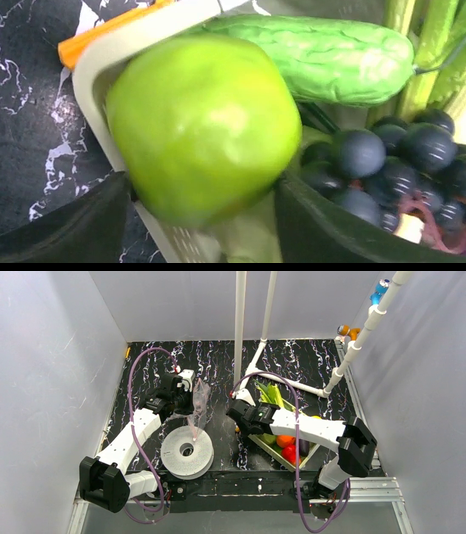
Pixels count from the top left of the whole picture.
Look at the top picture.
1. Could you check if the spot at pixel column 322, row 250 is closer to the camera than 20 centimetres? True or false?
true
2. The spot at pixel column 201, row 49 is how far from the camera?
It's roughly 12.3 centimetres from the lens.
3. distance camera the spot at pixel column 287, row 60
Approximately 16.6 centimetres.
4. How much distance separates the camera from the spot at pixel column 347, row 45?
The camera is 16.2 centimetres from the spot at pixel column 347, row 45.
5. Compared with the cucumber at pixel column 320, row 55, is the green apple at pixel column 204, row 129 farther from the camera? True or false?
false
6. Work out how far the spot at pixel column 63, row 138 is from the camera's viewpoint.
Somewhere near 21.5 centimetres.
